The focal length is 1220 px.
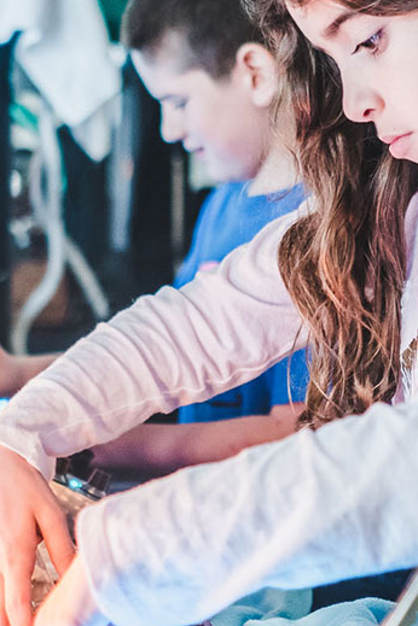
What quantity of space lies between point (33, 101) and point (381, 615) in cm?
273

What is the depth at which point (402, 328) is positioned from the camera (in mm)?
1156

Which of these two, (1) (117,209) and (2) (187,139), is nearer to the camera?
(2) (187,139)

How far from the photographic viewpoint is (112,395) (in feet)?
3.54

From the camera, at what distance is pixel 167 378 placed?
1138 millimetres

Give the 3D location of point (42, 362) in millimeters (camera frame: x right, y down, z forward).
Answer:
(-239, 71, 1753)

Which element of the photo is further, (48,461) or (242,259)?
(242,259)

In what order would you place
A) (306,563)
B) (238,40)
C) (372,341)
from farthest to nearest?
(238,40), (372,341), (306,563)

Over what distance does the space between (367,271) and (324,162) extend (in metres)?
0.11

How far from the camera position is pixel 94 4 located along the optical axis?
10.7 feet

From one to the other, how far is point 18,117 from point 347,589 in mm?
2522

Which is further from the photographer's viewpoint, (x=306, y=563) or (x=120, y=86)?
(x=120, y=86)

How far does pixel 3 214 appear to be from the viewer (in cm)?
303

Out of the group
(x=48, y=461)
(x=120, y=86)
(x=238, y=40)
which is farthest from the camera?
(x=120, y=86)

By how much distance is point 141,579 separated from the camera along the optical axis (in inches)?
23.6

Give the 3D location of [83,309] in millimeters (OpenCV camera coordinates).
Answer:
(-380, -11, 3696)

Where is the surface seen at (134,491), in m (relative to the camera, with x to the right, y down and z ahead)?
(-0.04, 0.09, 0.62)

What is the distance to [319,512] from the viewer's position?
58 centimetres

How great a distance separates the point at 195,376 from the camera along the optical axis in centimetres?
116

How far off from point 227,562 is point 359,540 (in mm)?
64

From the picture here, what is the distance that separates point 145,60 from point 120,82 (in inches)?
56.5

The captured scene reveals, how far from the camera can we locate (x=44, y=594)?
863mm

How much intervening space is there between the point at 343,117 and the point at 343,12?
0.80 feet
